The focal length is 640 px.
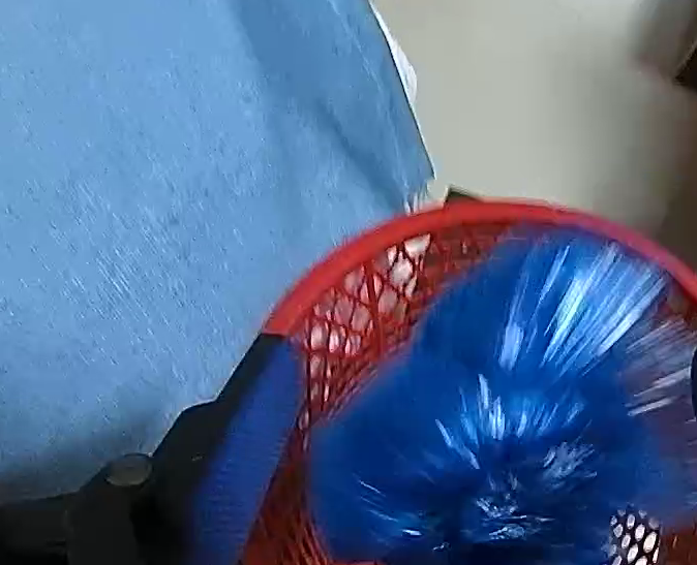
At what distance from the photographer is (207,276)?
0.765 feet

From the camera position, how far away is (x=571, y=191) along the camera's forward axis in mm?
722

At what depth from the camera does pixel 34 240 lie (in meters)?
0.20

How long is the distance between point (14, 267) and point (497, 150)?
2.105 ft

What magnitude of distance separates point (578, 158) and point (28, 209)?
0.68 m

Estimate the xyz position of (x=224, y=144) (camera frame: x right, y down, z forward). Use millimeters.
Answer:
(-47, -50, 232)

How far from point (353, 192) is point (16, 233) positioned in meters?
0.14

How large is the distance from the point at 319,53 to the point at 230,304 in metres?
0.12

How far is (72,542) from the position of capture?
6.9 centimetres

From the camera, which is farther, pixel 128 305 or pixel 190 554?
pixel 128 305

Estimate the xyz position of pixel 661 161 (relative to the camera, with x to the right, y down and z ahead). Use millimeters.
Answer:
(406, -152, 745)

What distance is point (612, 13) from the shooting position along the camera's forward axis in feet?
2.87

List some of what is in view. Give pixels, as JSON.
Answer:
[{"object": "red mesh basket", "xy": [381, 284]}, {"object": "crumpled blue plastic bag", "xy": [523, 418]}]

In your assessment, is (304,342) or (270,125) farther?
(304,342)

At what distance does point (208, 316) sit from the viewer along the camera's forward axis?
23.8cm

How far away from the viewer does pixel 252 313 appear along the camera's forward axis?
0.832ft

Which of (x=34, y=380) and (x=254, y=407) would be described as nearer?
(x=254, y=407)

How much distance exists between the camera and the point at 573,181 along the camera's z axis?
28.61 inches
